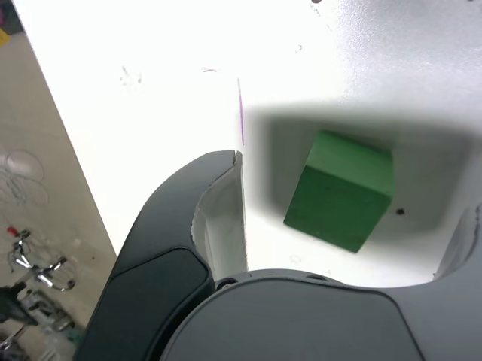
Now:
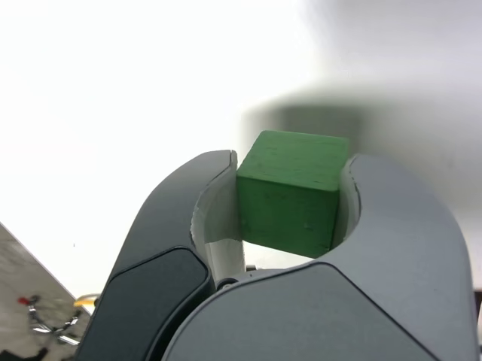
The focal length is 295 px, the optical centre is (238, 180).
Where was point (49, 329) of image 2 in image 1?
[29, 265]
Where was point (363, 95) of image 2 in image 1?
out of view
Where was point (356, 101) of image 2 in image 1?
out of view
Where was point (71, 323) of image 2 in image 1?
[54, 267]
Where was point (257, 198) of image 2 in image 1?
moved
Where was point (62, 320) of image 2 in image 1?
[45, 261]
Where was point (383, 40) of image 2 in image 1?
out of view
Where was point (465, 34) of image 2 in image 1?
out of view
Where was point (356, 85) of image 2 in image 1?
out of view
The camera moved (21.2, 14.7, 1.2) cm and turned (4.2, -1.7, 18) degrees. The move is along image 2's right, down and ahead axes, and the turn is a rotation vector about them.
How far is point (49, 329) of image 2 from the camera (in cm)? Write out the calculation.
Match in image 1: (29, 265)
Lens distortion: small
Corrected for the turn = (29, 265) rotated by (-4.2, 1.7, -18) degrees = (75, 347)
Shift in x = 75 - 49 = 26 px
Pixels from centre = 75 - 238 = -163 px
Depth = (focal length · move right - pixels from centre · move ahead) / shift = (295 · 21.2 - (-163) · 1.2) / 26 = (6254 - (-195.6)) / 26 = 6449.6 / 26 = 248.1 cm
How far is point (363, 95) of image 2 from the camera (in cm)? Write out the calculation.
Match in image 1: out of view, so can't triangulate
Estimated depth ≈ 17.5 cm
